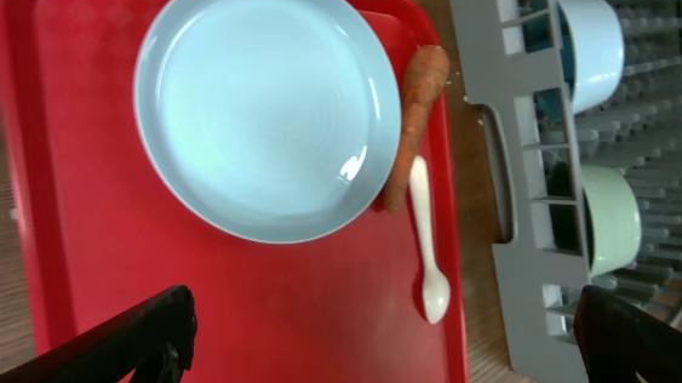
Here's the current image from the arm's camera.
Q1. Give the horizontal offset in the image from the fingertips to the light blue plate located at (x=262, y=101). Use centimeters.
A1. left: 8.7

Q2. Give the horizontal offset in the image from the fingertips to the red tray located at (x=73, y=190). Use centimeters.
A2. left: 17.1

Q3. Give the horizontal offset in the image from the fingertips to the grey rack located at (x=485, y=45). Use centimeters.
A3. right: 9.2

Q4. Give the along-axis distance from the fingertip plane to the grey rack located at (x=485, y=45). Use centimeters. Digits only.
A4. 31.8

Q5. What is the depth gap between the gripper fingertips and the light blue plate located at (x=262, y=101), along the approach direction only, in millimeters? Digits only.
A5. 193

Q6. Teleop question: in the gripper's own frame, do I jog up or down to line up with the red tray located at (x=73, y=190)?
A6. down

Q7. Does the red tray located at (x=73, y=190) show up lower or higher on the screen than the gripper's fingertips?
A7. Higher.

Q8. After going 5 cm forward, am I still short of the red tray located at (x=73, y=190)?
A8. Yes.

